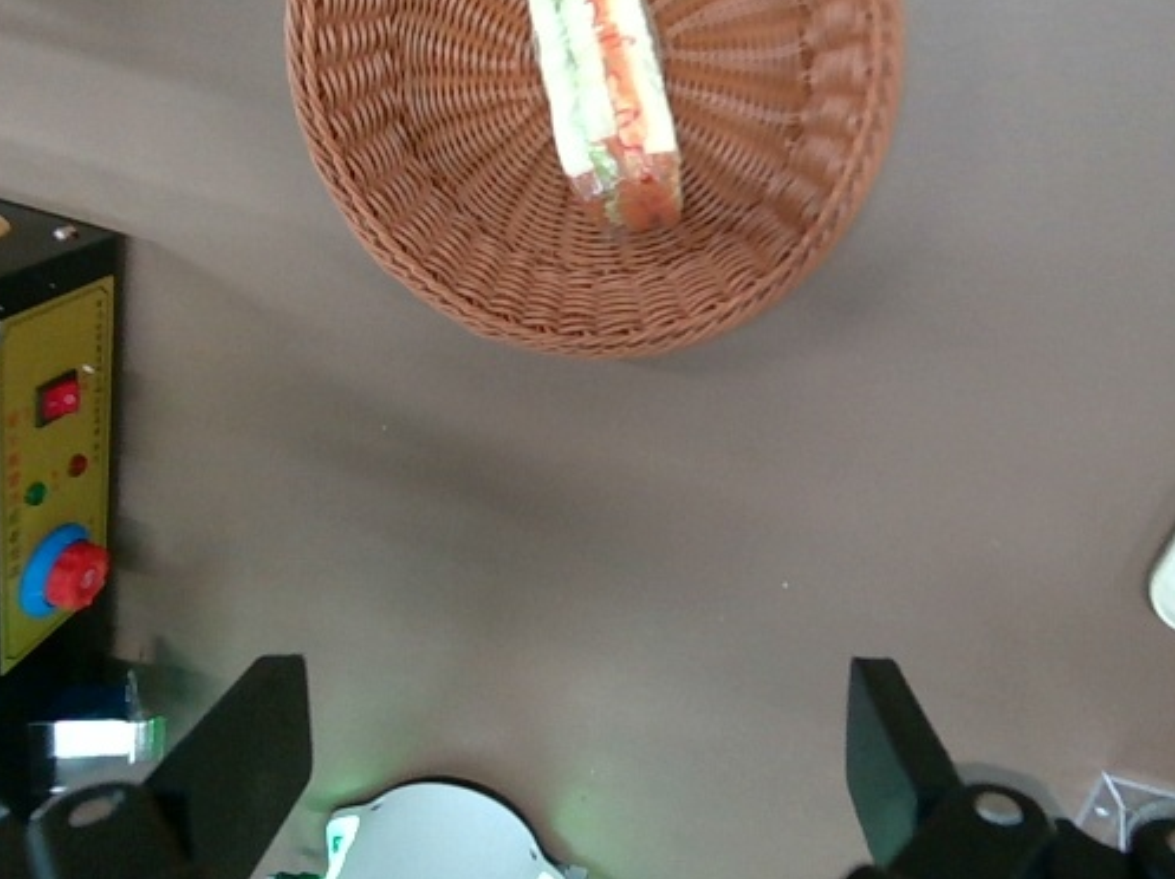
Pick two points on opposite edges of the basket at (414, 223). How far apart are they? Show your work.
True size: about 29.3 cm
Opposite edges: (289, 76), (899, 76)
Size in the image = 899 - 289 = 610 px
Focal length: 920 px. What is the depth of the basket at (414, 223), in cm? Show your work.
Distance = focal length * true size / size in the image = 920 * 29.3 / 610 = 44.2 cm
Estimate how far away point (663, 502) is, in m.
0.576
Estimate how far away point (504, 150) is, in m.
0.491
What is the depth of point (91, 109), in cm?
51.9
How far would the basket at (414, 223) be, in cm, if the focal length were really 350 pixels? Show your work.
Distance = focal length * true size / size in the image = 350 * 29.3 / 610 = 16.8 cm
